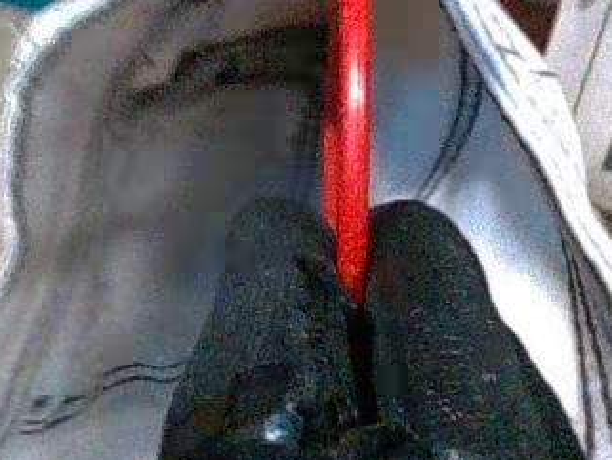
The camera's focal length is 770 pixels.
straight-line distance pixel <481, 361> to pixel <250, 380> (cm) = 1.9
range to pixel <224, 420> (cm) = 6.0
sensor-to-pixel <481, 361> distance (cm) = 6.5
